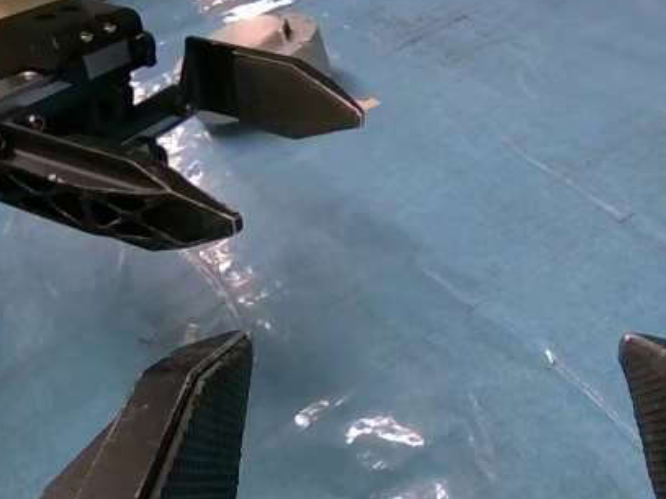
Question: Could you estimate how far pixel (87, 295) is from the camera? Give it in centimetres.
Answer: 30.8

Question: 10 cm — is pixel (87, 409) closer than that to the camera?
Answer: No.

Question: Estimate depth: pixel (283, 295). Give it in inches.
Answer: 10.2

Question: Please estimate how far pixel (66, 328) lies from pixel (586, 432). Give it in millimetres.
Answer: 224

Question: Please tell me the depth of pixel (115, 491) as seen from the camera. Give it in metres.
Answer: 0.064

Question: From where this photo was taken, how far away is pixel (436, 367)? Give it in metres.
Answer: 0.206

